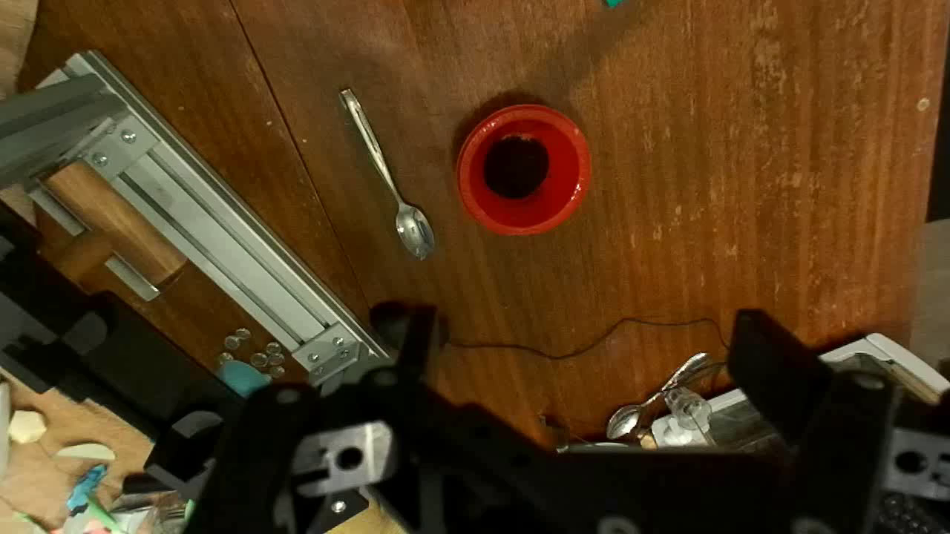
The true width of the wooden cylinder at pixel [77, 186] is 3.6 cm.
